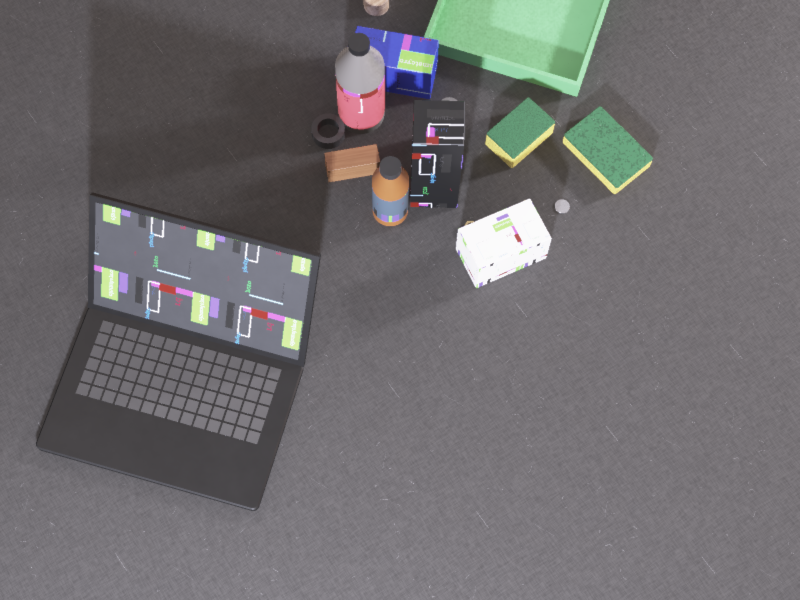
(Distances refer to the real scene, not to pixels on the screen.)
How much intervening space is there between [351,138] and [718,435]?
686mm

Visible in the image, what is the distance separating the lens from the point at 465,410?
1982 millimetres

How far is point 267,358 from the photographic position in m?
1.99

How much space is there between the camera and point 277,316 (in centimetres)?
194.5

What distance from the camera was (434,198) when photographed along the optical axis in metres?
2.06

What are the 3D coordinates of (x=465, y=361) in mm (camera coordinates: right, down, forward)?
(92, 86, 2007)

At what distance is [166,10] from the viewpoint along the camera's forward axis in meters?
2.20

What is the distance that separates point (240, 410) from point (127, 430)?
156 millimetres

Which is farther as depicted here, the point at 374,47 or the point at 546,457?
the point at 374,47

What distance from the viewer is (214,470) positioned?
1.94 meters

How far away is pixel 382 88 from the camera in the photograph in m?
2.04

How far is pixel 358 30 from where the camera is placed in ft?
6.91

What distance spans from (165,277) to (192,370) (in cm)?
13.8

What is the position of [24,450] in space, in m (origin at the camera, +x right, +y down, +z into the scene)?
(-0.515, 0.206, 1.957)

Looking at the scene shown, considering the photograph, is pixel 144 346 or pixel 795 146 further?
pixel 795 146

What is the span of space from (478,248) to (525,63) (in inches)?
13.85
